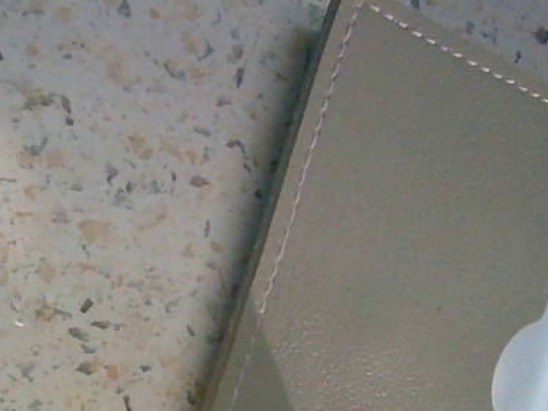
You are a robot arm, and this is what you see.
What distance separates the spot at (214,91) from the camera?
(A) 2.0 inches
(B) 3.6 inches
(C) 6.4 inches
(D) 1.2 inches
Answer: B
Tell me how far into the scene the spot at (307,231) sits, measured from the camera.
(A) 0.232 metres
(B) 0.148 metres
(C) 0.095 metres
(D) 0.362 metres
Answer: C
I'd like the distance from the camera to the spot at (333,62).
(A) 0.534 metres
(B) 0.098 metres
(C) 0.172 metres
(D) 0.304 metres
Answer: B
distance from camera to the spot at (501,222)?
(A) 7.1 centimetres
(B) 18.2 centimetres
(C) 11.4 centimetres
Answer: C
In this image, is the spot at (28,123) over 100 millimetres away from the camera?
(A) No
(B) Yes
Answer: A
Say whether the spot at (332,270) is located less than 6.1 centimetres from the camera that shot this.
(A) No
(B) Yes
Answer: A
